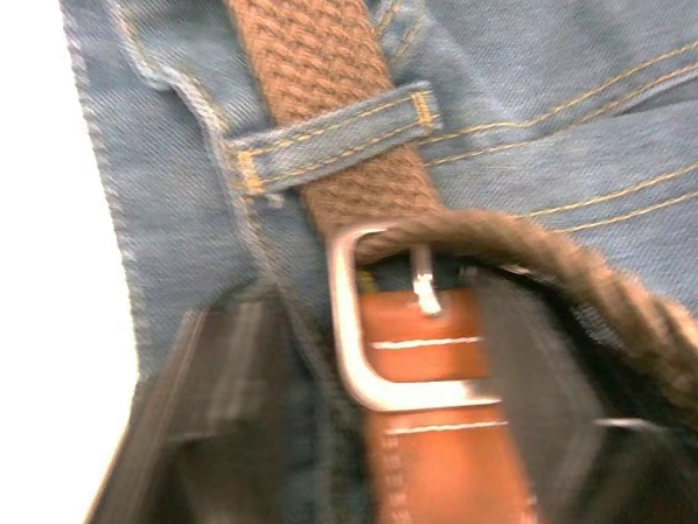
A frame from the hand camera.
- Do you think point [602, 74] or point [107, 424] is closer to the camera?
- Point [107, 424].
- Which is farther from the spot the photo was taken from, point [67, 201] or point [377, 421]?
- Point [67, 201].
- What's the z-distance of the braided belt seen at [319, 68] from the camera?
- 11 centimeters.
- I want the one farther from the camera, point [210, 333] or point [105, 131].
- Point [105, 131].
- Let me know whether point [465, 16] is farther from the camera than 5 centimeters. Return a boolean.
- True
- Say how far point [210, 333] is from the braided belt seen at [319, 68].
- 7 centimeters.
